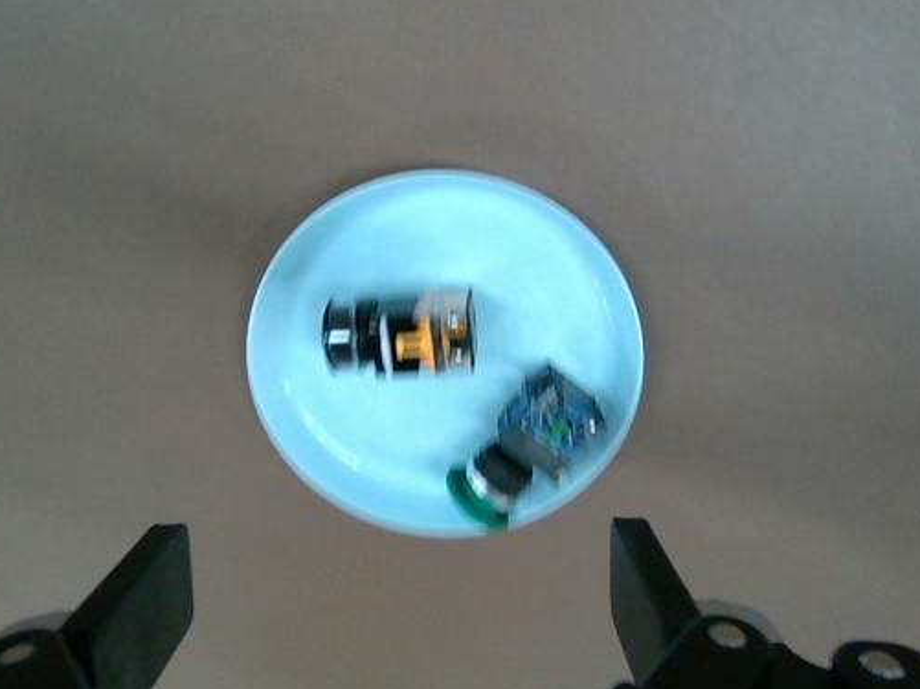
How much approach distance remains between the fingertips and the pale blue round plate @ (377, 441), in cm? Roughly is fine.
20

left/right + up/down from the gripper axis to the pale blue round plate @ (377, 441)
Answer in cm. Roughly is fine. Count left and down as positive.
(3, 5)

